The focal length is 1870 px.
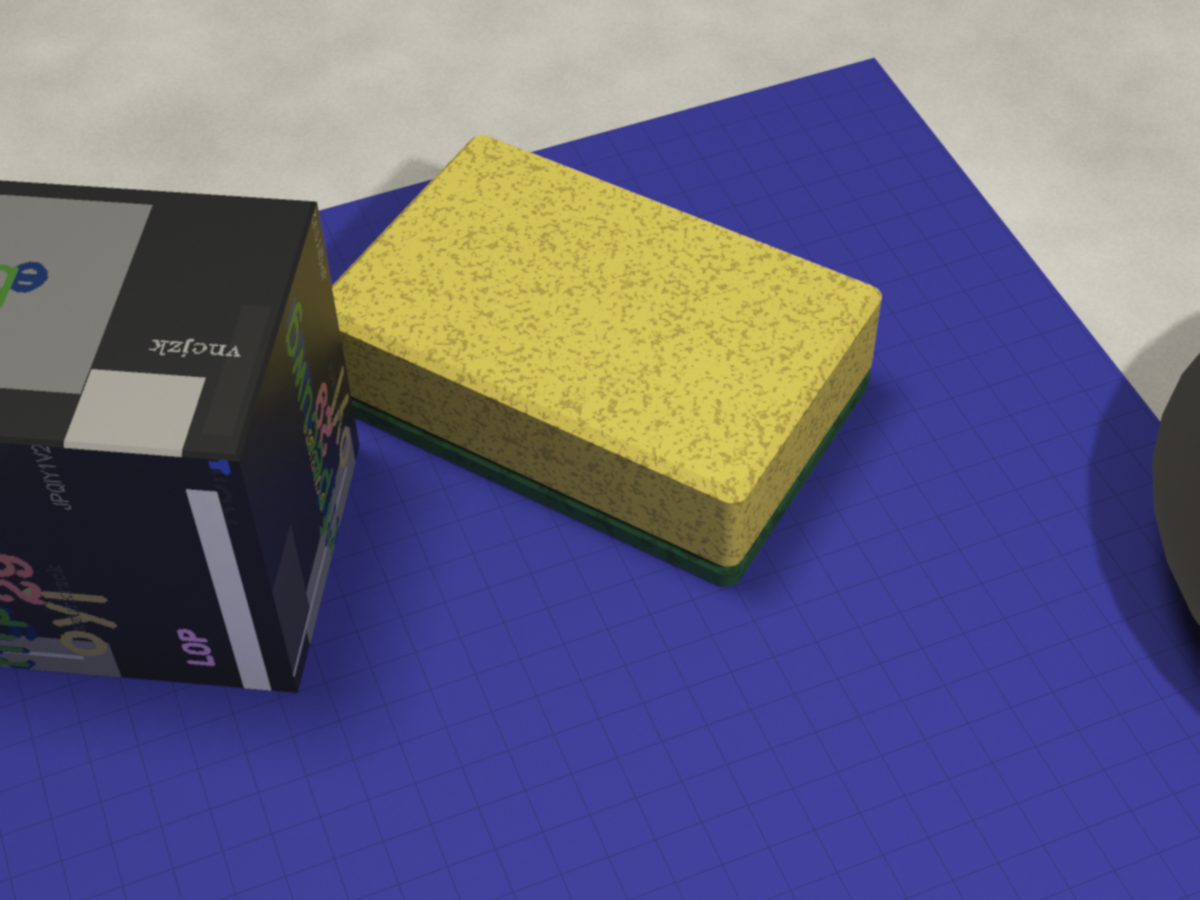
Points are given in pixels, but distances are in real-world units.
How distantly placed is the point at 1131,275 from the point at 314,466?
20.2 cm

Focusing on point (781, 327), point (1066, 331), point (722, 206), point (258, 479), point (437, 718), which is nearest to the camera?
point (258, 479)

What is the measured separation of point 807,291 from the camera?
39.4cm

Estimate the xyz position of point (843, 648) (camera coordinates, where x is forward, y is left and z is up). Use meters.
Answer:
(0.373, -0.049, -0.040)

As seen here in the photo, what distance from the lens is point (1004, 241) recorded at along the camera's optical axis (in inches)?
17.58

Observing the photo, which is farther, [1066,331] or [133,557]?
[1066,331]

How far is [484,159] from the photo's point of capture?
422 millimetres

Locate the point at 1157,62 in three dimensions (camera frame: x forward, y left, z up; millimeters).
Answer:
(493, -147, 102)

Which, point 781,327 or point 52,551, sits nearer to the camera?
point 52,551

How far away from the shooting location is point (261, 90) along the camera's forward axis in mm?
490

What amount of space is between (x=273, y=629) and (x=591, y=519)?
0.243 feet

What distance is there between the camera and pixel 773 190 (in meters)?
0.459

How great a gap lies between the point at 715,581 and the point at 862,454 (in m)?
0.048

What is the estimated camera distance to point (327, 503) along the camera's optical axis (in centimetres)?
38.1

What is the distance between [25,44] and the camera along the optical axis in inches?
19.82

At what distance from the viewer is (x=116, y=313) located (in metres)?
0.333

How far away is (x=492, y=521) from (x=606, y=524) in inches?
0.98
